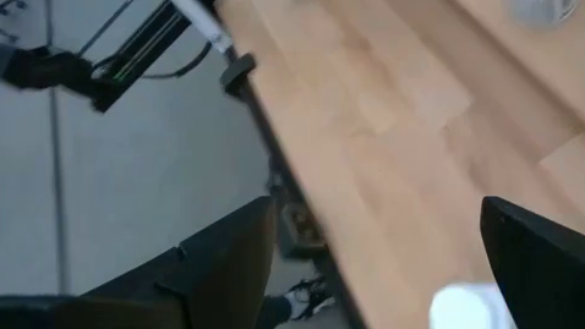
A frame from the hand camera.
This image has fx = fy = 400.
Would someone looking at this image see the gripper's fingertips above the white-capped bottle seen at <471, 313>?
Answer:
Yes.
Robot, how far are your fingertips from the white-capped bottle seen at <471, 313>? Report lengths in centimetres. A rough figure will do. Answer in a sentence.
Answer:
The distance from the fingertips to the white-capped bottle seen at <471, 313> is 17 cm.
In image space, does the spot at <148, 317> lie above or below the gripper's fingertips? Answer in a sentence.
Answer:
In the picture, the spot at <148, 317> is below the gripper's fingertips.
